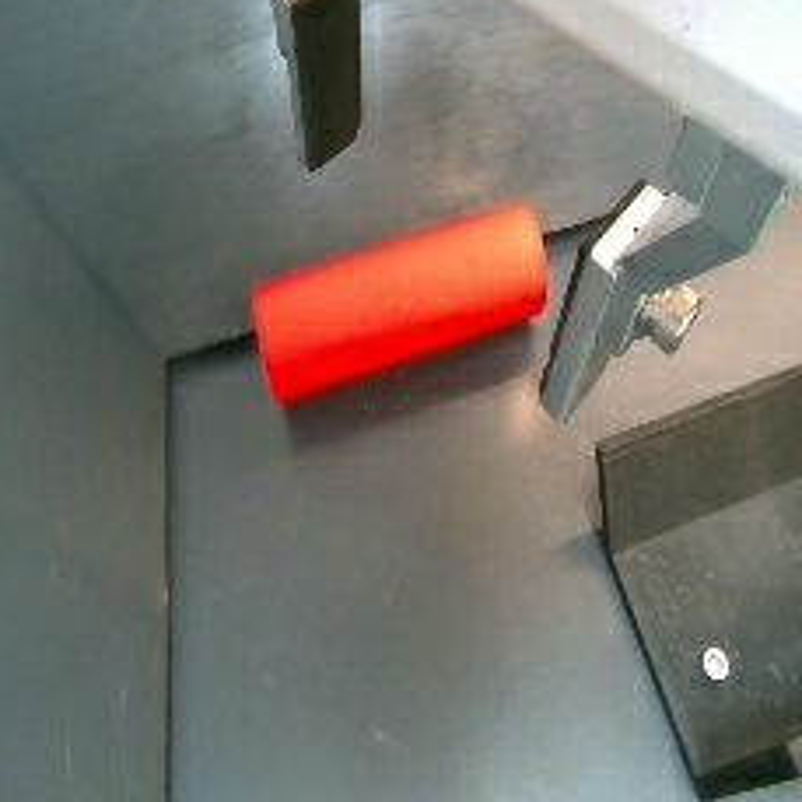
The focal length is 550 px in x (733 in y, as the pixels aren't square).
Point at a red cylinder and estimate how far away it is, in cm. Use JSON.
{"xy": [404, 299], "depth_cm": 27.8}
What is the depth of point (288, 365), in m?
0.27
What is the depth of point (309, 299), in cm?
27.5
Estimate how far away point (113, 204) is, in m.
0.30
